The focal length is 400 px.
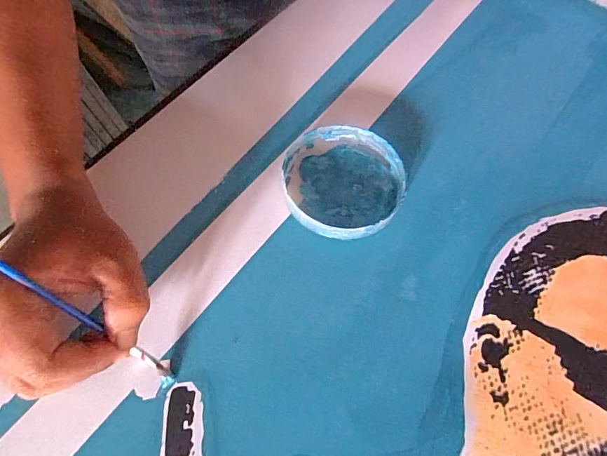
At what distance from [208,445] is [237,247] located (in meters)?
0.12

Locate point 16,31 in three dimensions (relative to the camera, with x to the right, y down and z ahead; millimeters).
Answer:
(-187, -128, 260)

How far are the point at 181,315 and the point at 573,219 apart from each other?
28.5 centimetres

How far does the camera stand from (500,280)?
0.27 meters

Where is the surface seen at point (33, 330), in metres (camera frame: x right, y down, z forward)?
(-0.123, 0.047, 0.183)

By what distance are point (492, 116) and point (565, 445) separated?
249mm

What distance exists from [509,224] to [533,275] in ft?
0.13

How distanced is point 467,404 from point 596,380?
8.1 centimetres

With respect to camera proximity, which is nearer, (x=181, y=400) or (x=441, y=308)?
(x=181, y=400)

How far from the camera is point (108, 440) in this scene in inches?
8.80

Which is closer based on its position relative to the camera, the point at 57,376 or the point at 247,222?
the point at 57,376

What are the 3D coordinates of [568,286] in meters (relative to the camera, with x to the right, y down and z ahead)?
(0.180, 0.040, 0.272)

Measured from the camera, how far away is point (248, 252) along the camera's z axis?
0.28 meters

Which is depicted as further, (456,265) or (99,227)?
(456,265)

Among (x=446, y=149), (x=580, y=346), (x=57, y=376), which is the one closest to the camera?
(x=57, y=376)

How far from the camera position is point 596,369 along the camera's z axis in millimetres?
246

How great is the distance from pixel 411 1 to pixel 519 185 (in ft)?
0.72

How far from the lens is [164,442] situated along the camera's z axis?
223 mm

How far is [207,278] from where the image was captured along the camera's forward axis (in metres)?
0.27

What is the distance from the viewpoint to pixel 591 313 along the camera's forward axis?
264 millimetres

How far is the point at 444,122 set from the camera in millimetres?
336

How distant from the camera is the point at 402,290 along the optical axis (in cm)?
27.1

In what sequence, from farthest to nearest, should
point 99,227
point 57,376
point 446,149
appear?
point 446,149 → point 99,227 → point 57,376
